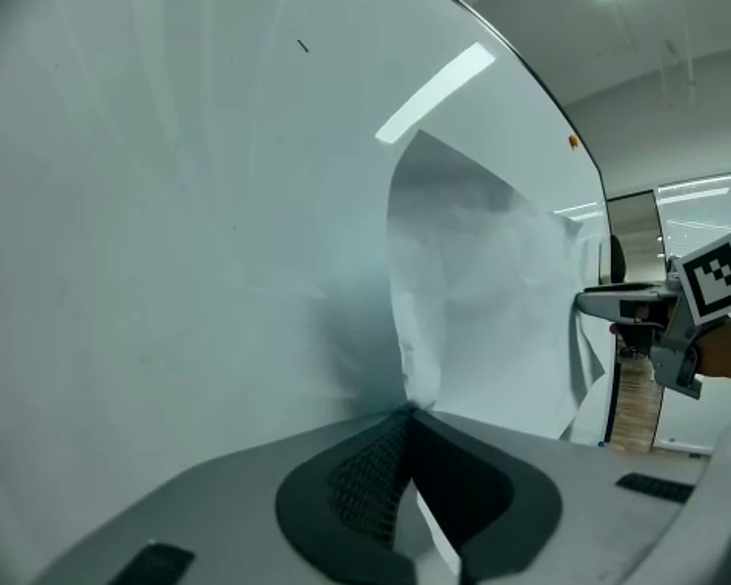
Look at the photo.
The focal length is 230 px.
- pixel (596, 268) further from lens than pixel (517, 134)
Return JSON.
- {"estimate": true}
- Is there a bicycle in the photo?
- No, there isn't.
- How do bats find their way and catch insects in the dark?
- Many bats make high-pitched calls and listen for the echoes.
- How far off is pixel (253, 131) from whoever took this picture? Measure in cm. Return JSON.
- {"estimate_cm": 8.3}
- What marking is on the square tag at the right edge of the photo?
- A black-and-white blocky pattern
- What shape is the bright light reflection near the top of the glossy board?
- A long, slanted strip
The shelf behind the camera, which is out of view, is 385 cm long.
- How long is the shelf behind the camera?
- 385 cm
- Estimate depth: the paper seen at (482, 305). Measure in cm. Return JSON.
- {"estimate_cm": 13.8}
